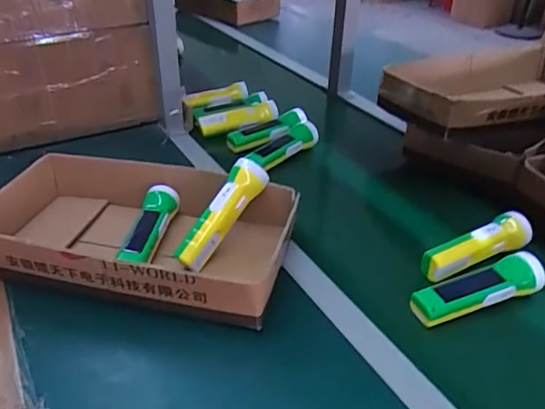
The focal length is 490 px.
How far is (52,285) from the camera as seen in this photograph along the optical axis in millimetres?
629

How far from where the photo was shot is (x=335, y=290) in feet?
2.13

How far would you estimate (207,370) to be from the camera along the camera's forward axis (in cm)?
53.9

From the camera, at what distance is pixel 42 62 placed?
0.89m

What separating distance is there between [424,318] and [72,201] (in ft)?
1.88

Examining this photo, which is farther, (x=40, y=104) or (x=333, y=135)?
(x=333, y=135)

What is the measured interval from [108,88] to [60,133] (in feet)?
0.44

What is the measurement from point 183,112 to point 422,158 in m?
0.50

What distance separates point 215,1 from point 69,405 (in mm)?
1736

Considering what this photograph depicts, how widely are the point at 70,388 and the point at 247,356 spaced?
19.5cm

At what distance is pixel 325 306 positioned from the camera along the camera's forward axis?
2.045 ft

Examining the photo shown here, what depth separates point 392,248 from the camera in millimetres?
925

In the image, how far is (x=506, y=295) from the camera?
628 millimetres

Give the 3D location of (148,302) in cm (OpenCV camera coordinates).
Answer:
(-15.1, 11.8, 58.8)

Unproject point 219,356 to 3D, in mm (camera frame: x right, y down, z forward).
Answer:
(-60, 171, 551)

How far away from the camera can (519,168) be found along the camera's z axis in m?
0.79

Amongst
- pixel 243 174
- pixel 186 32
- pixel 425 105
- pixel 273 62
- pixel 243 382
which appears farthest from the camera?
pixel 186 32

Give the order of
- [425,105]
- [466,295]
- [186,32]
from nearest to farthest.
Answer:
[466,295], [425,105], [186,32]

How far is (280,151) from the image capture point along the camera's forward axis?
90.8cm

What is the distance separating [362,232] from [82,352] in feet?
1.89

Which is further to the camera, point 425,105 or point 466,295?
point 425,105

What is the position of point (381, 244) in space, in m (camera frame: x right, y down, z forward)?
(0.205, 0.076, 0.936)

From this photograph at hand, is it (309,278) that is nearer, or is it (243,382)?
(243,382)
